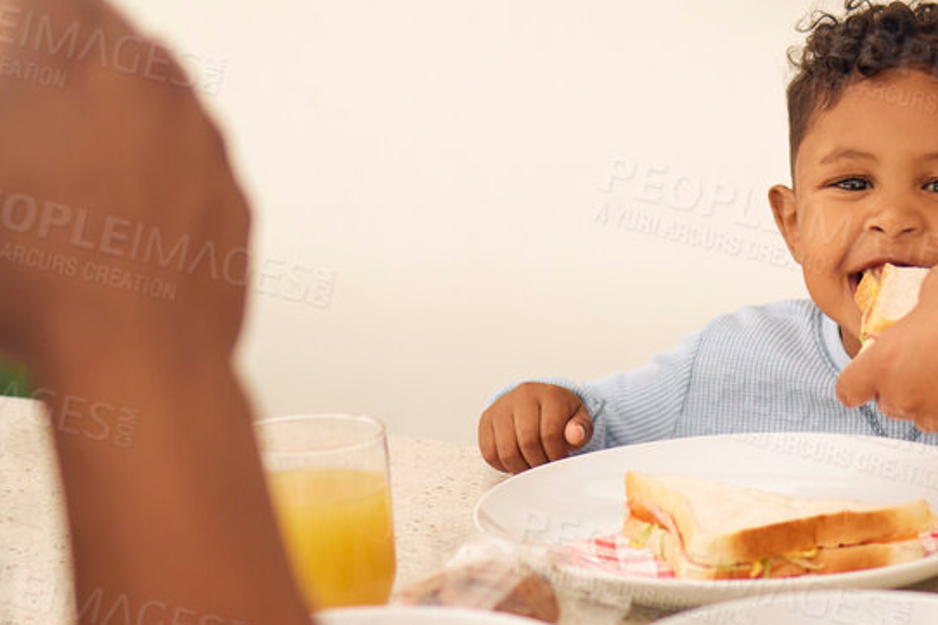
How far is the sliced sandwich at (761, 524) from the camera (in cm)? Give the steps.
Endpoints: (626, 508), (931, 532)
True span ≈ 21.4 cm
Span in pixels = √((931 − 626)² + (532 − 508)²) = 306 px
Focal length ≈ 2300 px
Distance from the camera = focal length × true span / span in pixels = 2300 × 21.4 / 306 = 160.8 cm
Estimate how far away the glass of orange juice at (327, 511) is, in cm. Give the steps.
Endpoints: (321, 414), (341, 606)
True span ≈ 12.3 cm
Span in pixels = √((341 − 321)² + (606 − 414)²) = 193 px
Distance from the camera = focal length × true span / span in pixels = 2300 × 12.3 / 193 = 146.6 cm
